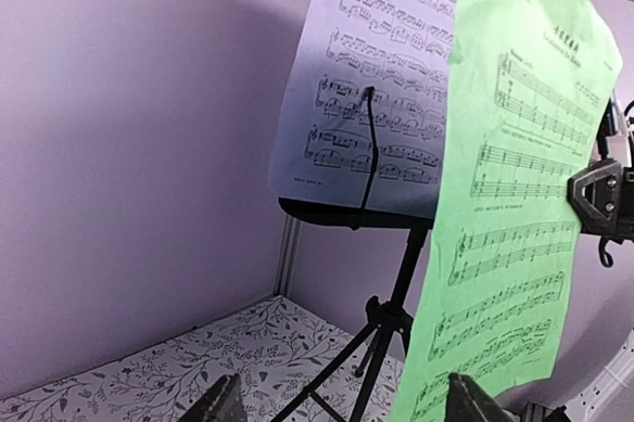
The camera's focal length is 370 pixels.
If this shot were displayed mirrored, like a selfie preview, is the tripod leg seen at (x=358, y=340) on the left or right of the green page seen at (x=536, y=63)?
Right
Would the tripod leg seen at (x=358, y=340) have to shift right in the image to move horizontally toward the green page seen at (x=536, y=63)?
Yes
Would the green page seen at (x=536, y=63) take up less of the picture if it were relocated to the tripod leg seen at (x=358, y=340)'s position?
Yes
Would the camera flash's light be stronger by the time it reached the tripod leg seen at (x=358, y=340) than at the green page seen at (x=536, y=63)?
No
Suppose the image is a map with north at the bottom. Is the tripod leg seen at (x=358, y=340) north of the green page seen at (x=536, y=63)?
Yes
